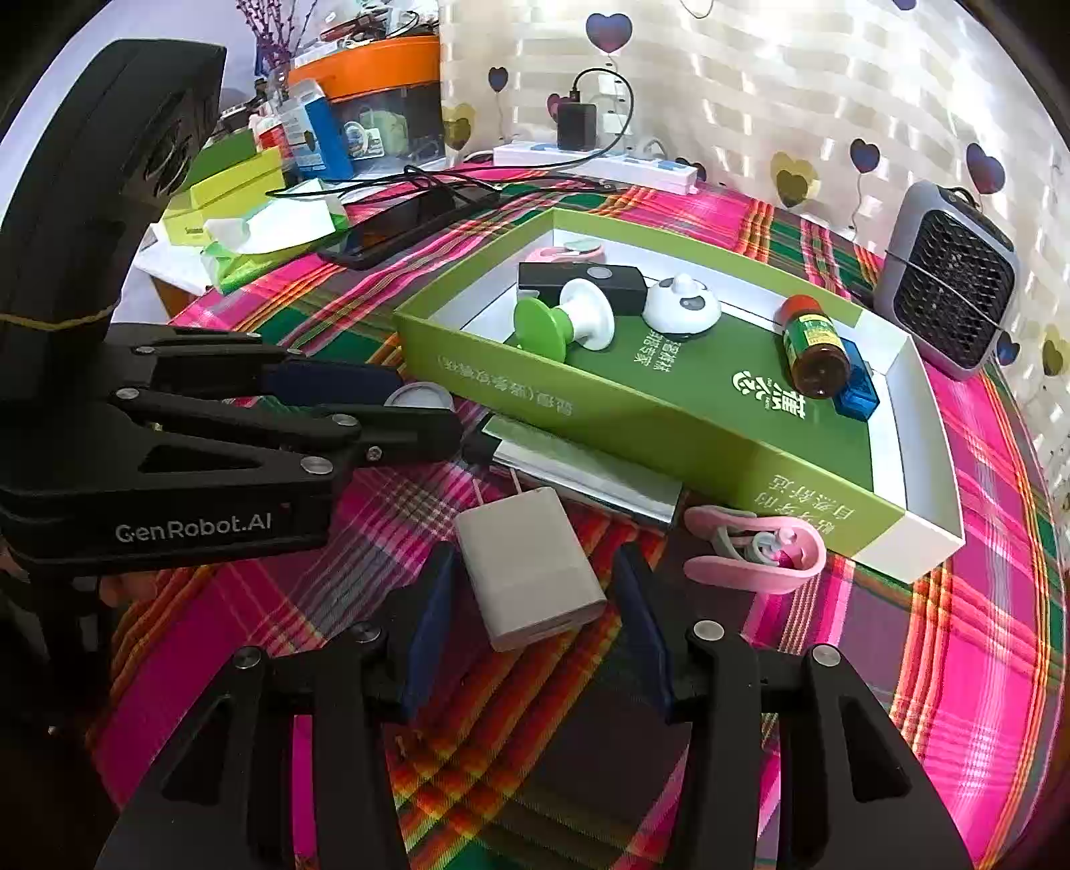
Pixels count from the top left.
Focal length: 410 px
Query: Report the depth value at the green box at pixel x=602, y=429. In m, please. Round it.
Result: about 0.14 m
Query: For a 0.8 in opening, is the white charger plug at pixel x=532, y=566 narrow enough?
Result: no
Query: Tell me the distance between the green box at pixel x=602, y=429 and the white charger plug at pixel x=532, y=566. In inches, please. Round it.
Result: about 2 in
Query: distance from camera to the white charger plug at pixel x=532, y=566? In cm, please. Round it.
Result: about 11 cm
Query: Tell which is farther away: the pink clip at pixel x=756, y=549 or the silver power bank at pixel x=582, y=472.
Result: the silver power bank
